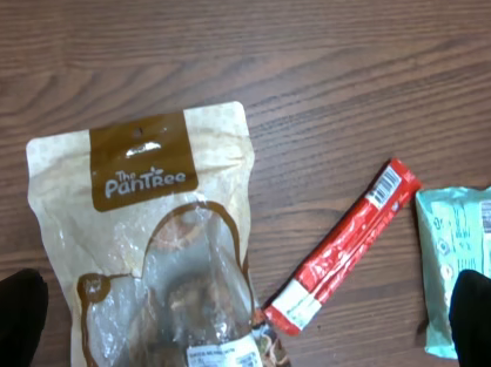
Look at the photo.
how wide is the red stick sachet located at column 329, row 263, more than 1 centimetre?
yes
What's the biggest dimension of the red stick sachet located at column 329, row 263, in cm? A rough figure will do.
16 centimetres, roughly.
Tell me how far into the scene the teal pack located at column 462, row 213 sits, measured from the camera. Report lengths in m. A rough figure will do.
0.30 metres or so.
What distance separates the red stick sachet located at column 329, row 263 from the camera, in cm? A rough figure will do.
The depth is 29 centimetres.
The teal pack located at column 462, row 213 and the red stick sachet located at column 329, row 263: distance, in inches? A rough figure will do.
About 4 inches apart.
